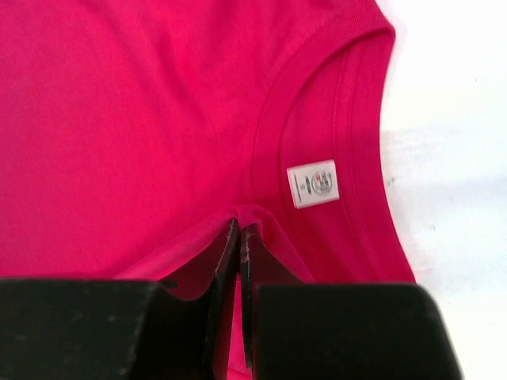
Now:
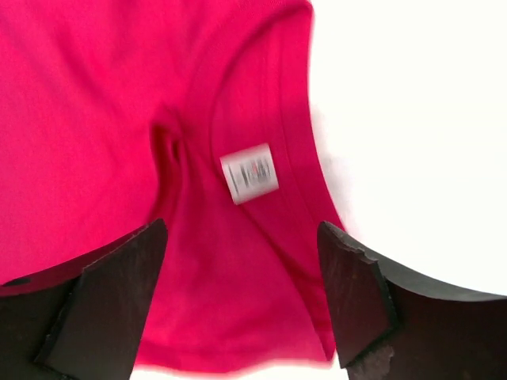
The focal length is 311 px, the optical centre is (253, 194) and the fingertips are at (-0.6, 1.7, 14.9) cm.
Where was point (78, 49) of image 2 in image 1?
[173, 55]
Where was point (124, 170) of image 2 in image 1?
[198, 170]
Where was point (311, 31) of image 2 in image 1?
[391, 55]
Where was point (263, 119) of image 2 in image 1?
[333, 135]
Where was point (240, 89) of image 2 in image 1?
[314, 103]
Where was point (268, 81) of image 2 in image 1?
[341, 100]
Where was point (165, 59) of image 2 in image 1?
[248, 70]
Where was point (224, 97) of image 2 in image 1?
[298, 109]
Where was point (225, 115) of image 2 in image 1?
[297, 127]
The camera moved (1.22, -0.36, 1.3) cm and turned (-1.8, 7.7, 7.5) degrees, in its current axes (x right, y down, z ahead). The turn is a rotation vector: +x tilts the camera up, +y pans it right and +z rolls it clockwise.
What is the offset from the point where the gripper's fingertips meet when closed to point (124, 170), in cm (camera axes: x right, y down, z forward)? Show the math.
Match in image 1: (198, 170)
Lens distortion: small
With the camera's turn undone = (198, 170) rotated by (1.8, -7.7, -7.5) degrees = (150, 170)
Shift in x = 150 − 124 = 26 px
Pixels from centre = 150 − 253 = -103 px
Depth = (focal length × move right − pixels from centre × move ahead) / shift = (311 × 1.22 − (-103) × 1.3) / 26 = (379.42 − (-133.9)) / 26 = 513.32 / 26 = 19.7 cm
Right of the camera = (x − centre x) × depth / focal length = (124 − 253) × 19.7 / 311 = -8.2 cm
Down from the camera = (y − centre y) × depth / focal length = (170 − 194) × 19.7 / 311 = -1.5 cm
From the fingertips = (right, down, depth) − fingertips = (-8.2, -1.5, 19.7) − (-0.6, 1.7, 14.9) = (-7.6, -3.2, 4.8) cm
Would the fingertips close on that exact spot? no
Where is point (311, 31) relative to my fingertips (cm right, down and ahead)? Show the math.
Match in image 1: (391, 55)
Lens distortion: small
With the camera's turn undone = (391, 55) rotated by (1.8, -7.7, -7.5) degrees = (326, 36)
Shift in x = 326 − 311 = 15 px
Pixels from centre = 326 − 253 = 73 px
Depth = (focal length × move right − pixels from centre × move ahead) / shift = (311 × 1.22 − 73 × 1.3) / 15 = (379.42 − 94.9) / 15 = 284.52 / 15 = 19.0 cm
Right of the camera = (x − centre x) × depth / focal length = (311 − 253) × 19.0 / 311 = 3.5 cm
Down from the camera = (y − centre y) × depth / focal length = (31 − 194) × 19.0 / 311 = -10.0 cm
From the fingertips = (right, down, depth) − fingertips = (3.5, -10.0, 19.0) − (-0.6, 1.7, 14.9) = (4.1, -11.7, 4.1) cm
Would the fingertips close on that exact spot? no
